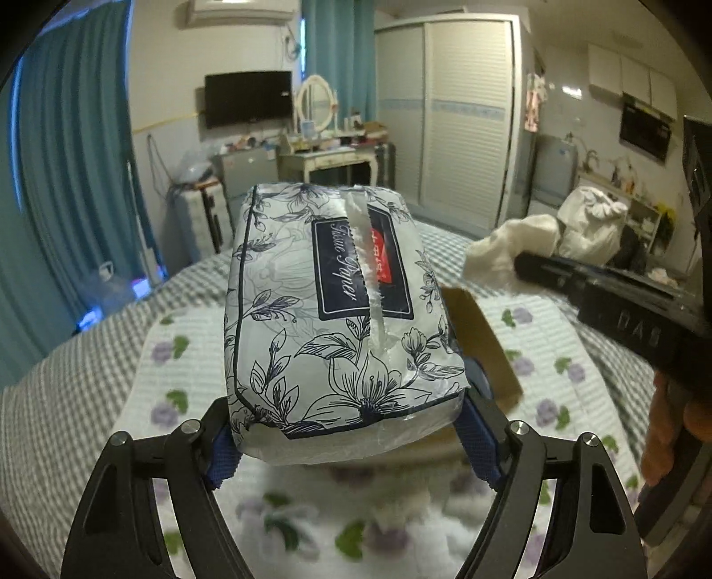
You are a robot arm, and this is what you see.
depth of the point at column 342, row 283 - 9.7 cm
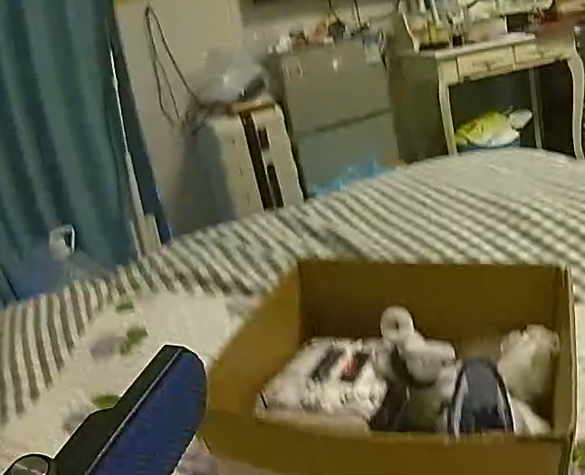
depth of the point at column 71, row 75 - 211.4 cm
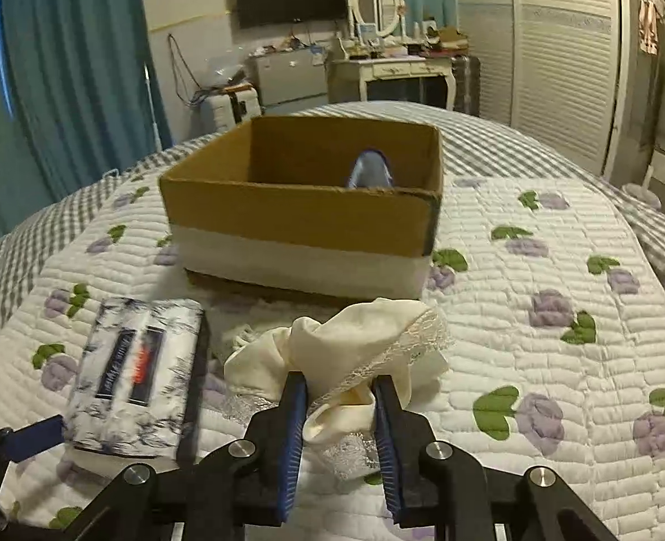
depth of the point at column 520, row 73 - 192.1 cm
